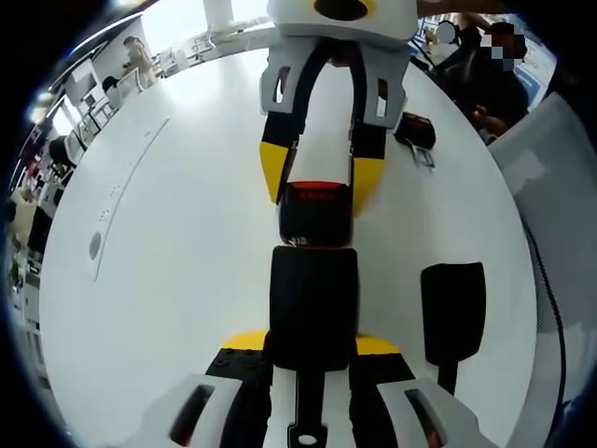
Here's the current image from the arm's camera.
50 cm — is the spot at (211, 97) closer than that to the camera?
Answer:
Yes.
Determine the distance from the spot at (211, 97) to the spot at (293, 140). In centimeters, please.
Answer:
Just about 27.4 cm.
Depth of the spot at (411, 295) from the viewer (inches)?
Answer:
About 5.2 in.
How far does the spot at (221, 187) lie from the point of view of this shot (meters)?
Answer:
0.172 m or so.
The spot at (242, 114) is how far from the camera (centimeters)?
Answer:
That's 21.9 cm.
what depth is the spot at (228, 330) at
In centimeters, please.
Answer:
Around 12.6 cm.
